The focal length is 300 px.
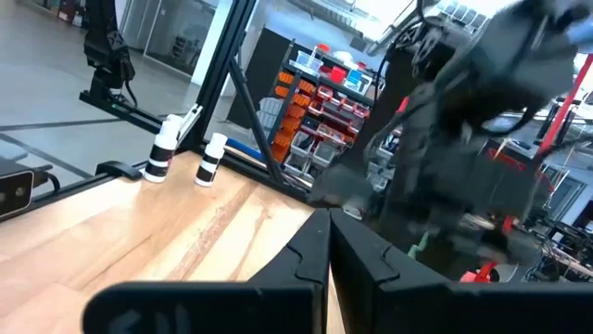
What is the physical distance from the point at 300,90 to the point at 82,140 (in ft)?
5.755

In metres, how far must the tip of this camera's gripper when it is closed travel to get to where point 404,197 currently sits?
0.140

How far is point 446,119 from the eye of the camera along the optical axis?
9.18 inches

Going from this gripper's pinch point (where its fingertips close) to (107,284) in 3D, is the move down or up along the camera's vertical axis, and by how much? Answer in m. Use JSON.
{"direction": "down", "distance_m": 0.090}

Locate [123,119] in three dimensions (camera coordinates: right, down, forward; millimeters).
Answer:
(-413, -117, 710)

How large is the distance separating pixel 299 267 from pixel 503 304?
0.037m

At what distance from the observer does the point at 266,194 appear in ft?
2.137

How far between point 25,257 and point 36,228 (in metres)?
0.044

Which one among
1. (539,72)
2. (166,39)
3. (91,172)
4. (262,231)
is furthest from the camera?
(166,39)

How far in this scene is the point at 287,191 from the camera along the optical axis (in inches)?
27.57

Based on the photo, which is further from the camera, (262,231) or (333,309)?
(262,231)

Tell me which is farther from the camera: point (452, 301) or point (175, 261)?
point (175, 261)

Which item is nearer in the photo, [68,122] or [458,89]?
[458,89]

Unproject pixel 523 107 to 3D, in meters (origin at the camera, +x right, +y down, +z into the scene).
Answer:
(0.143, -0.039, 0.189)

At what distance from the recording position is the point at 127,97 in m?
0.740

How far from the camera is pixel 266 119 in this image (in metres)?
2.637

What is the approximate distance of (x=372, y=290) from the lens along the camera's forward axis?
61mm

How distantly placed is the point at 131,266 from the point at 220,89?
0.456 meters

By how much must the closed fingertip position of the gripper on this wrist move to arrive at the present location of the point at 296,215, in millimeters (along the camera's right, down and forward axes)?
(-12, 78, 508)

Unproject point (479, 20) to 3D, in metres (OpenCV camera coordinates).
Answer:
(2.105, -1.707, 3.457)

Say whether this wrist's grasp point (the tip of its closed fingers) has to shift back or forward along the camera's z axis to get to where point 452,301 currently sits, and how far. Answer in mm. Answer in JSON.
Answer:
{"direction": "back", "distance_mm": 74}

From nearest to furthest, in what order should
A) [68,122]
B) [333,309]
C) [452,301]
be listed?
[452,301] < [333,309] < [68,122]

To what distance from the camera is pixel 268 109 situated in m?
2.623

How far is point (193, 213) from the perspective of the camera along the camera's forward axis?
0.457 m

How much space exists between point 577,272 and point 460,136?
9.854 feet

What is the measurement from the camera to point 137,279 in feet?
1.011

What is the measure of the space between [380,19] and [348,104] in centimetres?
245.3
